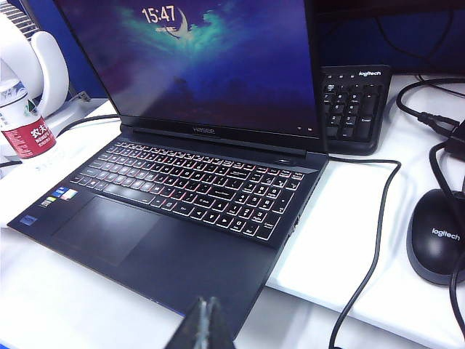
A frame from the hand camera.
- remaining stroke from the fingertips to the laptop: 24.5 cm.
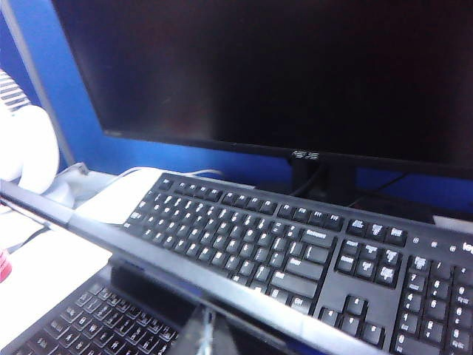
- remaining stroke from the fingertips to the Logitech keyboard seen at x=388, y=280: 16.2 cm.
